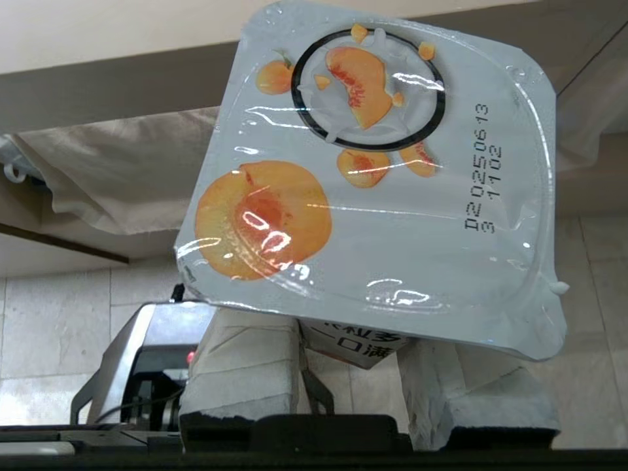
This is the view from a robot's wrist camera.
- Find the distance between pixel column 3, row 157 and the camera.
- 67.9 cm.
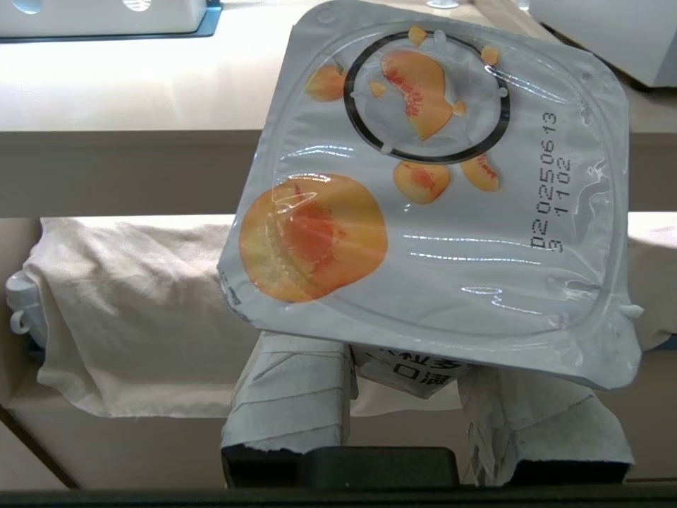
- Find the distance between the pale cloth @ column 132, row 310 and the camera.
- 77.2 cm.
